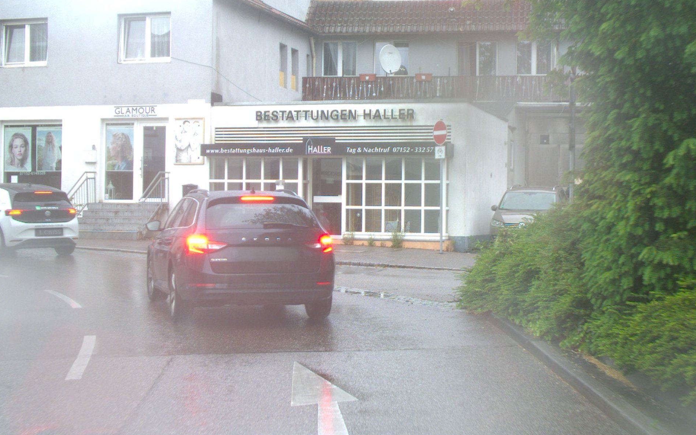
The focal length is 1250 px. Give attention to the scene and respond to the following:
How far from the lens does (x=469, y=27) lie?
137ft

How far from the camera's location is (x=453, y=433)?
7.79 meters

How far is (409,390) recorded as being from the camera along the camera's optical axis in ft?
30.8

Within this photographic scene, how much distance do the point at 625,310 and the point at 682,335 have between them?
4.24 feet

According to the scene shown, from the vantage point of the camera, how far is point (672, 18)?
828 cm

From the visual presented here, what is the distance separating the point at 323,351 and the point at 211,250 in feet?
5.82

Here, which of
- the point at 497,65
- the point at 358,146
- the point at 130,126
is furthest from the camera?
the point at 497,65

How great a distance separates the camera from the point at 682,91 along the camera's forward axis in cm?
883

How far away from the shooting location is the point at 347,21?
42887 millimetres

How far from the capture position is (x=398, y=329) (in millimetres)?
13253

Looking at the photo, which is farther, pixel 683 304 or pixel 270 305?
pixel 270 305

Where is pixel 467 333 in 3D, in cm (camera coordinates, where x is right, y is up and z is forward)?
(122, -118, 1281)

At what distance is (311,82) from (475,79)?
546cm

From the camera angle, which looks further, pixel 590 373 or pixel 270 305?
pixel 270 305

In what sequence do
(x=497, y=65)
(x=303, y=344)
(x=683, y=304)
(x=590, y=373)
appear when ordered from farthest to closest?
(x=497, y=65), (x=303, y=344), (x=590, y=373), (x=683, y=304)

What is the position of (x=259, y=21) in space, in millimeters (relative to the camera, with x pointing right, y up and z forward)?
(-2616, 5762, 36941)

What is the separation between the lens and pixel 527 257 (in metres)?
12.9

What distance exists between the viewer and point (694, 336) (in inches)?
296

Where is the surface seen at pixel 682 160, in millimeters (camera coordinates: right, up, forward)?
(2103, 353, 7864)

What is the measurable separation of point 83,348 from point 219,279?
5.41 feet

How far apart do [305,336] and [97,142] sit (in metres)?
23.5

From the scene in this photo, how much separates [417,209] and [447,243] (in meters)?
1.20

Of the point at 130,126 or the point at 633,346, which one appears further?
the point at 130,126
